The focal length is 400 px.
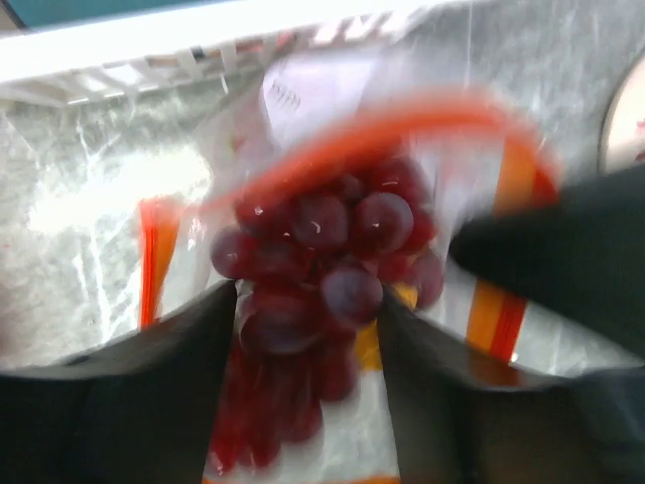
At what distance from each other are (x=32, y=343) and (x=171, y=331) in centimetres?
27.5

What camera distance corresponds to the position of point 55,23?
19.3 cm

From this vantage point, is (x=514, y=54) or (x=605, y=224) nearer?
(x=605, y=224)

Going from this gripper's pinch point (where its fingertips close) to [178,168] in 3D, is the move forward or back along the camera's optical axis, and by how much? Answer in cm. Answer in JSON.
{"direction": "forward", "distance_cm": 14.7}

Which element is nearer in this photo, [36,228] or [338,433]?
[36,228]

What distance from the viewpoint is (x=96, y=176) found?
28.6 centimetres

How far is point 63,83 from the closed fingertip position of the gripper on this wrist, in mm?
171

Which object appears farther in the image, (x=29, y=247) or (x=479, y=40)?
(x=479, y=40)

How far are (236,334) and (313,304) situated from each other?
3.0cm

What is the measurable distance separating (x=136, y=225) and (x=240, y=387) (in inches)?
8.15

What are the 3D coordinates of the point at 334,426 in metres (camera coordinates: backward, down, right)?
(-0.349, 0.161, 0.012)

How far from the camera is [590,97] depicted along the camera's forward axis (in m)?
0.35

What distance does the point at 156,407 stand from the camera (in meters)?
0.08

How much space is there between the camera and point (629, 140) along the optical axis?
1.169 ft

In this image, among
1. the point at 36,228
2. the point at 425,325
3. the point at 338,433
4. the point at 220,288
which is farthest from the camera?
the point at 338,433

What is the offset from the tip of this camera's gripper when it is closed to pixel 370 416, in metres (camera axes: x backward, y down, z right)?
(-0.205, 0.138, 0.050)

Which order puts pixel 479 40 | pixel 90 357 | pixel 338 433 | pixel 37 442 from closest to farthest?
pixel 37 442, pixel 90 357, pixel 479 40, pixel 338 433

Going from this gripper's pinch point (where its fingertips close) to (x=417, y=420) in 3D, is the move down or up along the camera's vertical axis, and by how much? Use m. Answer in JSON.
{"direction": "down", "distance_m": 0.020}

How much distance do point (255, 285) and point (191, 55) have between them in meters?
0.14

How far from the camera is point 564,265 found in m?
0.07

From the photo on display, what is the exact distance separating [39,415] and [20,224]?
296 millimetres

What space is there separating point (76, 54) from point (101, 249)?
7.53 inches

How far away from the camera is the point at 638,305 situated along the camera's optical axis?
6.3 cm

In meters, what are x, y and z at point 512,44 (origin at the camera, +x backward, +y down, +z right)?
(-0.331, -0.169, 0.162)

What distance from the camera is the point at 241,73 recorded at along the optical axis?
0.29 metres

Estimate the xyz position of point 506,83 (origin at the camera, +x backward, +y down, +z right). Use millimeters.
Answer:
(-334, -138, 158)

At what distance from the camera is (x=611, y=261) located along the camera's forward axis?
6.2 cm
